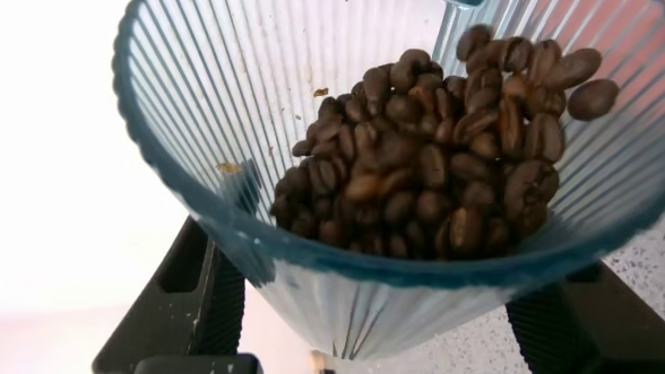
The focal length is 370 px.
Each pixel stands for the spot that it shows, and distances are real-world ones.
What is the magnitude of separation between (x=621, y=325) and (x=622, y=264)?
161 millimetres

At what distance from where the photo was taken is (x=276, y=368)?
1.23m

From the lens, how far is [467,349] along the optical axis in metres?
0.35

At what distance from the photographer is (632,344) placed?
0.220ft

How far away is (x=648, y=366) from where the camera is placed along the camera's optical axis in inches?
2.54

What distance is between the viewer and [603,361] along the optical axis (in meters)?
0.07

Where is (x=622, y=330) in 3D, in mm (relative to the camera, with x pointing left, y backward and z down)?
(-56, -69, 28)

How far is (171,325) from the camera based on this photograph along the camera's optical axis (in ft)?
0.23

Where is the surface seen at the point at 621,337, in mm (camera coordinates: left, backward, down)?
(-55, -68, 29)

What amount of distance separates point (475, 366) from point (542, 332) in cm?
29.5

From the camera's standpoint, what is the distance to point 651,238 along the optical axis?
18.1 centimetres

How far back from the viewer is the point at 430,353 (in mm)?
425

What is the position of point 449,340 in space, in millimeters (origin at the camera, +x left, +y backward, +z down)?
(-123, -380, 161)

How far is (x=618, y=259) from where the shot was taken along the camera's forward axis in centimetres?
19.8

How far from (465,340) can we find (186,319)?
34.2 cm
